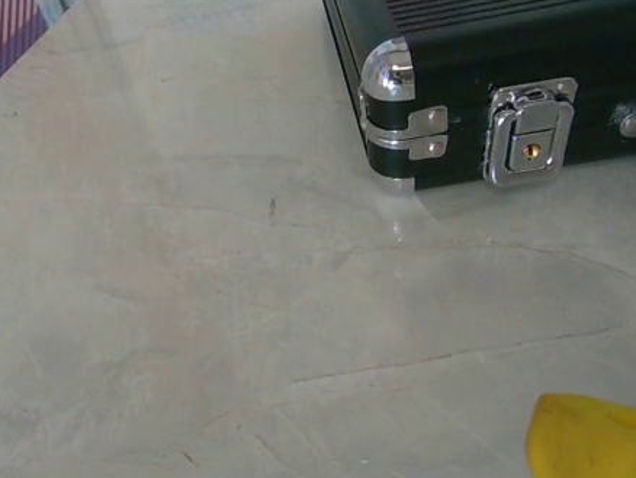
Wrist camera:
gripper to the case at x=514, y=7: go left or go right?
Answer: right
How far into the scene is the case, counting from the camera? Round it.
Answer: approx. 19cm
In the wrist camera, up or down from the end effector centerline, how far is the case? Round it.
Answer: up: 5cm
